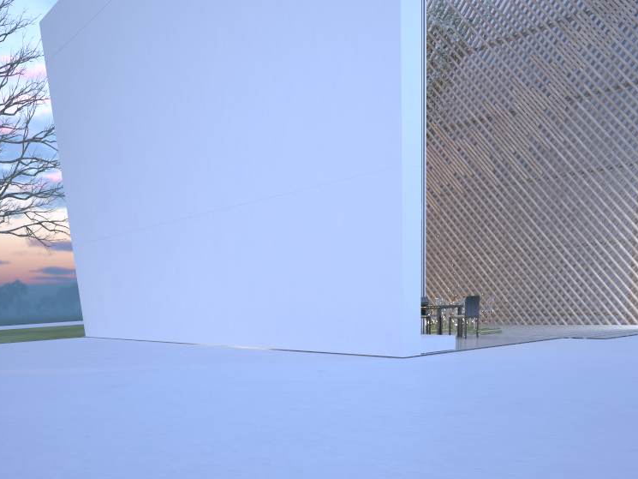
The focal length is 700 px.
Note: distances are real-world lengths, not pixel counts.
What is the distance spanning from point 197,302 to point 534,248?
4222mm

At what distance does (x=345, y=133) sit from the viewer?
6364mm

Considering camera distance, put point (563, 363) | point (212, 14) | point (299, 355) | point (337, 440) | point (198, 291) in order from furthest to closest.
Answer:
point (198, 291) > point (212, 14) > point (299, 355) > point (563, 363) > point (337, 440)

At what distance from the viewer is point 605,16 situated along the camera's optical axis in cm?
899

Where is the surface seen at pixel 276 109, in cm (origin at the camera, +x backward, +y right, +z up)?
(-716, -38, 105)

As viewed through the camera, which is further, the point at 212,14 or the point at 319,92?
the point at 212,14

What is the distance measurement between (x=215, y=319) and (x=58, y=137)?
510 centimetres

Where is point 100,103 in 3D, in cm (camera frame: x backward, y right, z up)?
(-1048, -281, 161)

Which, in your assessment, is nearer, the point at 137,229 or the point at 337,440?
the point at 337,440

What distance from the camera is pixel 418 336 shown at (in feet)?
19.2

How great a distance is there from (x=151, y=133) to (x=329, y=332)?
3934mm

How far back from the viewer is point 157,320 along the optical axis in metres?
9.52

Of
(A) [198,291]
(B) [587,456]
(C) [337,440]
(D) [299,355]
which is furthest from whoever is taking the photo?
(A) [198,291]

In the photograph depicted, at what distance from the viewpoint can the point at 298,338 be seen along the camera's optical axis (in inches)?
272

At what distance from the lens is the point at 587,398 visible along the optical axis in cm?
335

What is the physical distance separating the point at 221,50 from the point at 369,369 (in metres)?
4.01

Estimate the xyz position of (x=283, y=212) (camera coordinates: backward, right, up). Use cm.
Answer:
(-709, -32, 21)

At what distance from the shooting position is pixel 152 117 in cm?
924

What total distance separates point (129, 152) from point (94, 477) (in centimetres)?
797

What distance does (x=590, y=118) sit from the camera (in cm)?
900

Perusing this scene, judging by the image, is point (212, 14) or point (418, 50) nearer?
point (418, 50)

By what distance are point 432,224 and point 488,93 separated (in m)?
1.62

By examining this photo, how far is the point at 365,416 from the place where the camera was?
314 centimetres
